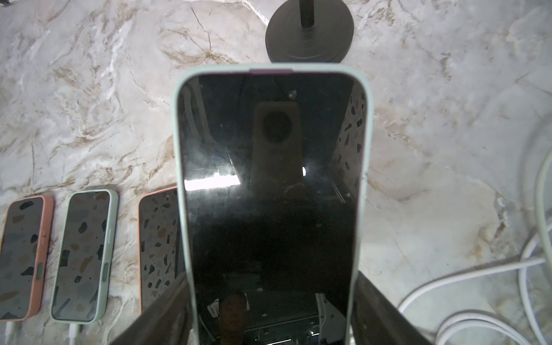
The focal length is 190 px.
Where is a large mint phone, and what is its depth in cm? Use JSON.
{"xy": [288, 220], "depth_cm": 8.1}
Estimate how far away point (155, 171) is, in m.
0.262
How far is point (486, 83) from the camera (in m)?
0.206
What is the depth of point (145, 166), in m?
0.267
